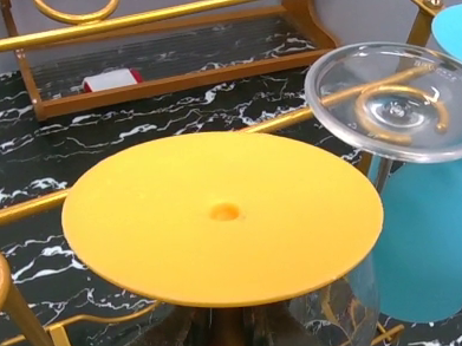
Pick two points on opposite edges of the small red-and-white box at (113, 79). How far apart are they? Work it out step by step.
Physical size: about 8.3 cm
Endpoints: (82, 86), (139, 74)
Apparent size = sqrt((139 - 82)^2 + (86 - 74)^2) = 58 px
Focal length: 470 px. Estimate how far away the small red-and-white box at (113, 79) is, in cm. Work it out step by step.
Distance = focal length * physical size / apparent size = 470 * 8.3 / 58 = 67.3 cm
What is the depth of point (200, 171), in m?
0.123
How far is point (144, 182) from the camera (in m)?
0.119
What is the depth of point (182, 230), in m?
0.106
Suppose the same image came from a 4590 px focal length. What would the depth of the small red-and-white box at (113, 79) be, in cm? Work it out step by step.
Distance = focal length * physical size / apparent size = 4590 * 8.3 / 58 = 656.8 cm
